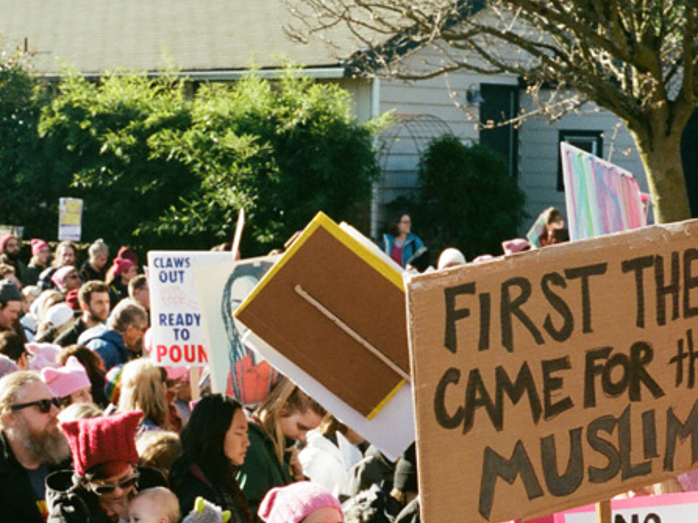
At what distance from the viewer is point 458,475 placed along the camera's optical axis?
375cm

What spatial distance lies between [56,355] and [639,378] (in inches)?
252

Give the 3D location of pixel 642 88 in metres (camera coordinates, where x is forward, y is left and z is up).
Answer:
(16.11, -2.93, 1.73)

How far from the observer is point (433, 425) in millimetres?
3705

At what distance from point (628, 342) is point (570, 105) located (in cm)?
1440

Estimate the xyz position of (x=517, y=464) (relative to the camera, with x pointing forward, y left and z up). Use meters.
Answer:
(3.84, -0.40, -0.49)

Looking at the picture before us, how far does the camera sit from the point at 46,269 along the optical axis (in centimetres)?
1966

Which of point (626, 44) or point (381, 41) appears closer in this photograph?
point (626, 44)

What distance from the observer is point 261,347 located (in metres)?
5.74

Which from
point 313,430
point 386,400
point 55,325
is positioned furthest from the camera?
point 55,325

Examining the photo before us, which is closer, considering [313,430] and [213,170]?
[313,430]

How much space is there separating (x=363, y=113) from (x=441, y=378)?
71.1ft

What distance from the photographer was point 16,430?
625 cm

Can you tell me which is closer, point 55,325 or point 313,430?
point 313,430

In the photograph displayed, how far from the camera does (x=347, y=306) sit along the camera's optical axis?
5.75 metres

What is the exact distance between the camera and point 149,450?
6.36 m

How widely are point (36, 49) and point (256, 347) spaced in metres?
26.1

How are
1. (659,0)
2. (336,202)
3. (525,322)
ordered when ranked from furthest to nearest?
(336,202)
(659,0)
(525,322)

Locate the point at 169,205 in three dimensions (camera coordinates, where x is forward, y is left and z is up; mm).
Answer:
(24635, 2775, 869)

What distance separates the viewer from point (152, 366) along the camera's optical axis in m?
7.71

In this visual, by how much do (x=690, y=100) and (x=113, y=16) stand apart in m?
17.7

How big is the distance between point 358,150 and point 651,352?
19.7 meters

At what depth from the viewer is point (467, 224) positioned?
80.4 ft
